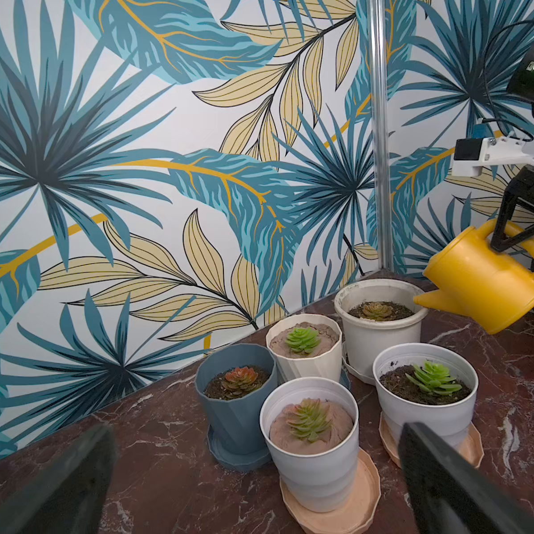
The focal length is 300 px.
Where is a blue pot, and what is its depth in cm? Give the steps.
Location: (234, 416)
Endpoints: (204, 411), (274, 388)
Apparent size = sqrt((274 - 204)**2 + (411 - 388)**2) = 74 px
True size ~ 11.0 cm
Depth = focal length * true size / apparent size = 300 * 11.0 / 74 = 44.6 cm
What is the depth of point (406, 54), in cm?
81.3
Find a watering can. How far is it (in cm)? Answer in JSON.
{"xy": [489, 290], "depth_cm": 40.1}
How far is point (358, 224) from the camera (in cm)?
99.7
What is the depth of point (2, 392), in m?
0.59
